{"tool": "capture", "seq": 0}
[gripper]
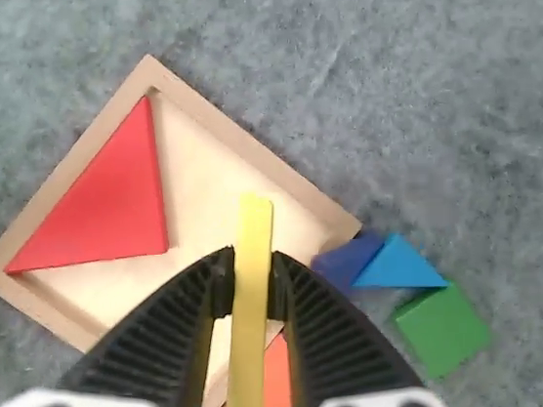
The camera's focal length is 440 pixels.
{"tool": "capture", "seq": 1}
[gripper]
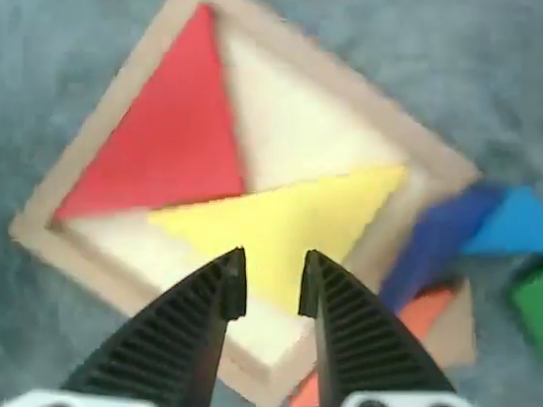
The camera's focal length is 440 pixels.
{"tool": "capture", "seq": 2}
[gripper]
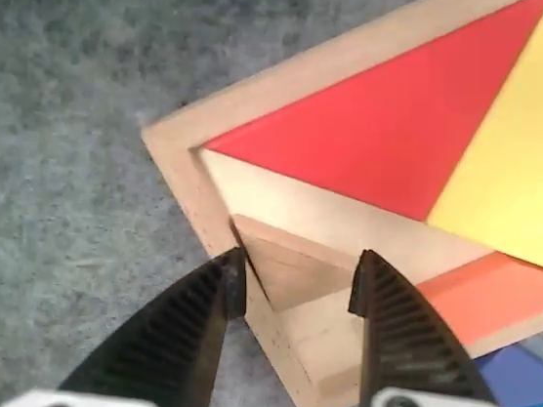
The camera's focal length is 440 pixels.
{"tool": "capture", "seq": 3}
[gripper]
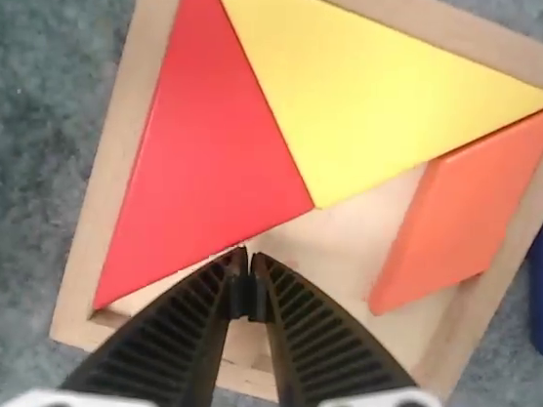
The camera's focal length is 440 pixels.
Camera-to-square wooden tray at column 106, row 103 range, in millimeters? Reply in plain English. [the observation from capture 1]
In camera coordinates, the square wooden tray at column 106, row 103 has a depth of 158 millimeters.
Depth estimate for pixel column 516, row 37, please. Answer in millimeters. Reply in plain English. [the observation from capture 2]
The camera is separated from pixel column 516, row 37 by 118 millimeters.
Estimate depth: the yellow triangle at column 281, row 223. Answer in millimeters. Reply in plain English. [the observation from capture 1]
The distance from the camera to the yellow triangle at column 281, row 223 is 167 millimeters.
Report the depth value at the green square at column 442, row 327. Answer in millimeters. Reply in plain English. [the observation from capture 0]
The range from the camera to the green square at column 442, row 327 is 214 millimeters.
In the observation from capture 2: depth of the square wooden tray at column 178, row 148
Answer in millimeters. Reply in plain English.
From where the picture was taken, the square wooden tray at column 178, row 148 is about 117 millimeters away.
